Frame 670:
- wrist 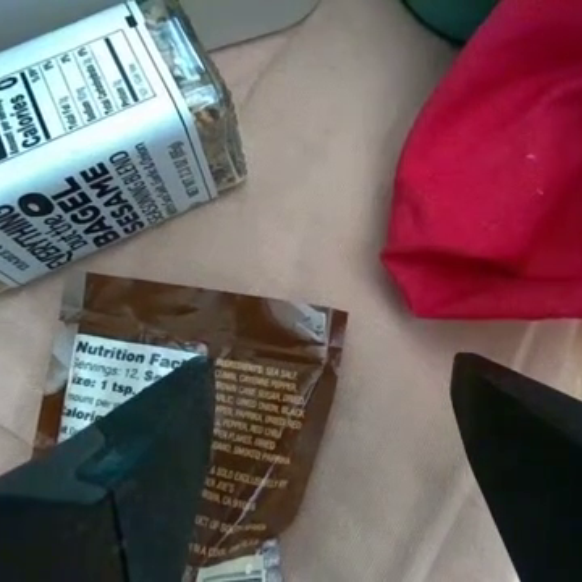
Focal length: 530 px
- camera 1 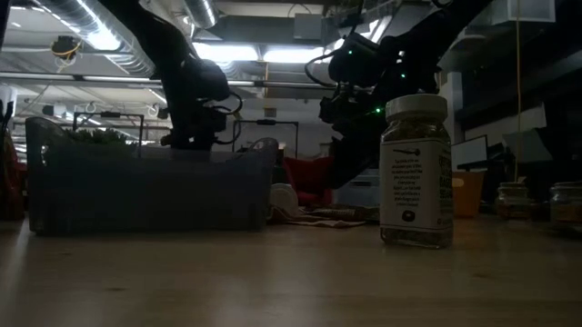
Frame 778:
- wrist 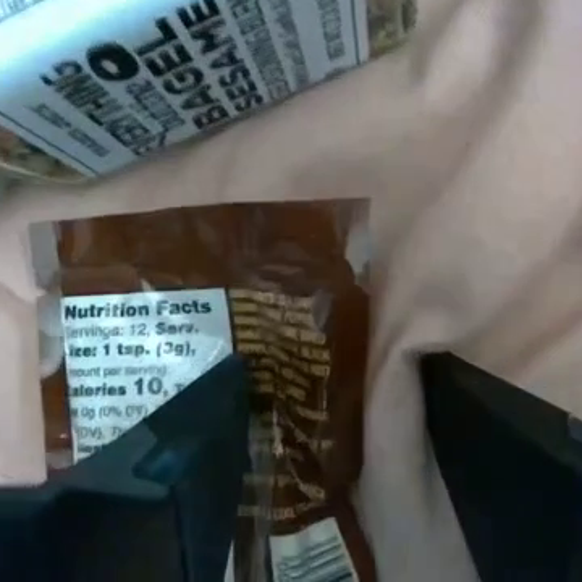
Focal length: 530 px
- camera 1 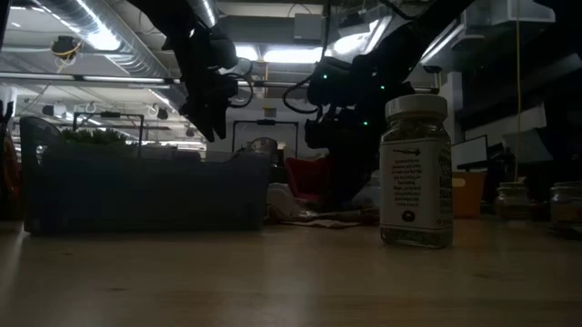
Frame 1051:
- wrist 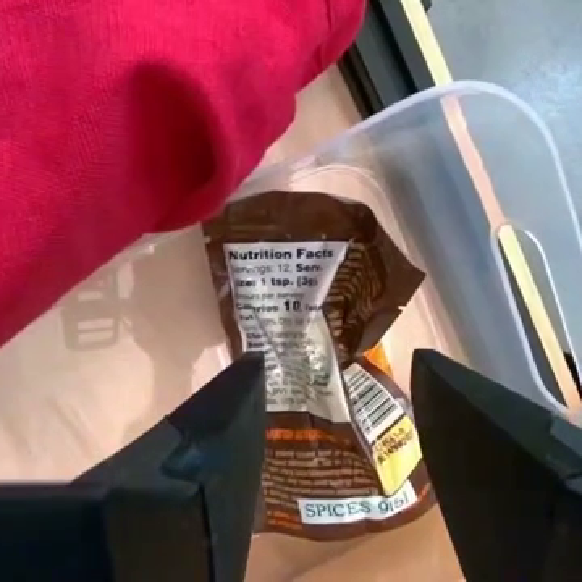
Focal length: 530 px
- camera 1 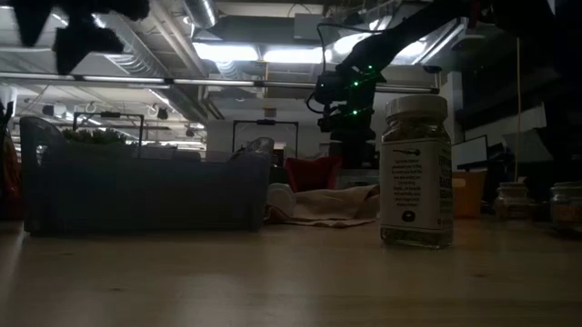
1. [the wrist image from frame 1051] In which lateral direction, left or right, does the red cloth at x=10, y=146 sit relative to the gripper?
left
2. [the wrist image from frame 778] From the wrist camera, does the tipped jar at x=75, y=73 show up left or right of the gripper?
left
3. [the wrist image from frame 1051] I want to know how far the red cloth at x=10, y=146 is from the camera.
about 8.2 cm
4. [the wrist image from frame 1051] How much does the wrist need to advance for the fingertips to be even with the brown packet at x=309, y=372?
about 5.8 cm
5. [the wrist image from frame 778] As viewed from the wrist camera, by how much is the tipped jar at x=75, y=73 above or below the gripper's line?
5.9 cm up
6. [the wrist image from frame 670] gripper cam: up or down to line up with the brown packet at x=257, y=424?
down
